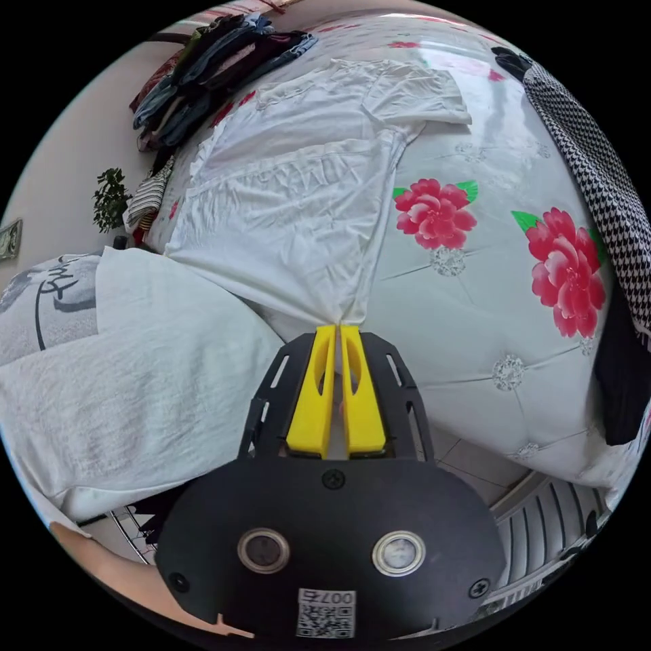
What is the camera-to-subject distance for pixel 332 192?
0.162 meters

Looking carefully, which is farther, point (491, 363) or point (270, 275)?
point (270, 275)

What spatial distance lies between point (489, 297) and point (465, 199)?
8.6cm

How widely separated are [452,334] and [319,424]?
12.3 centimetres

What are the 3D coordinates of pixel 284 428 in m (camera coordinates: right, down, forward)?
(-0.015, 0.035, 0.063)

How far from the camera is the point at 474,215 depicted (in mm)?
110

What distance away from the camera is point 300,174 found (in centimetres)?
17.6

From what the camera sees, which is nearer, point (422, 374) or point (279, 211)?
point (422, 374)

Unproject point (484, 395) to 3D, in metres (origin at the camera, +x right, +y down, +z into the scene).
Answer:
(0.127, 0.051, 0.117)

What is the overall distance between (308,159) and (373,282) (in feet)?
0.566

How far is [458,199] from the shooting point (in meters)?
0.114

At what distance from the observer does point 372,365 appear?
85 mm

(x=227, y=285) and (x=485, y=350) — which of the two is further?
(x=227, y=285)

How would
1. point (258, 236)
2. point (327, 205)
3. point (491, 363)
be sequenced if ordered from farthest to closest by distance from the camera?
1. point (258, 236)
2. point (327, 205)
3. point (491, 363)

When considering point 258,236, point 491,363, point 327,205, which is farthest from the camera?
point 258,236

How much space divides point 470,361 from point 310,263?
164mm

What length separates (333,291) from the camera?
0.167 meters

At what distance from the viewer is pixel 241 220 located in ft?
0.727

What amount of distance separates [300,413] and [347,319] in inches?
4.22

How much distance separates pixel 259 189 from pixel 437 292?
25.1 cm

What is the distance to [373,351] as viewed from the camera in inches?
3.68

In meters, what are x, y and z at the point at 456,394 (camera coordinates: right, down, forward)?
(0.105, 0.051, 0.129)

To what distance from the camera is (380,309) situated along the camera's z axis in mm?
154
